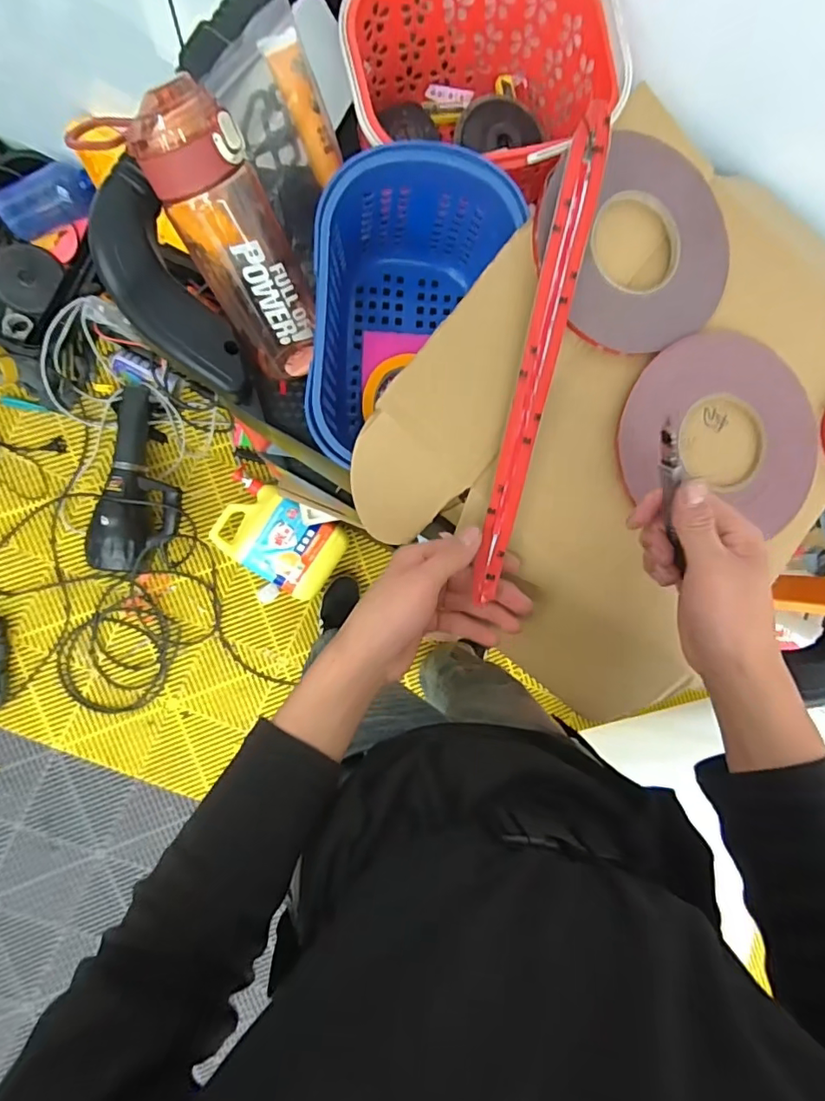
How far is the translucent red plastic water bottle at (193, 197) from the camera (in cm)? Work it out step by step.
Opposite edges: (86, 120), (306, 374)
Actual size ~ 26.2 cm
Apparent size = sqrt((306 - 86)**2 + (374 - 120)**2) = 336 px
Focal length ~ 540 px
Depth = focal length * actual size / apparent size = 540 * 26.2 / 336 = 42.1 cm
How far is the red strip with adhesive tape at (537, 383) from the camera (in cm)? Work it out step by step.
Opposite edges: (600, 103), (476, 602)
Actual size ~ 39.0 cm
Apparent size = sqrt((600 - 476)**2 + (602 - 103)**2) = 514 px
Depth = focal length * actual size / apparent size = 540 * 39.0 / 514 = 41.0 cm
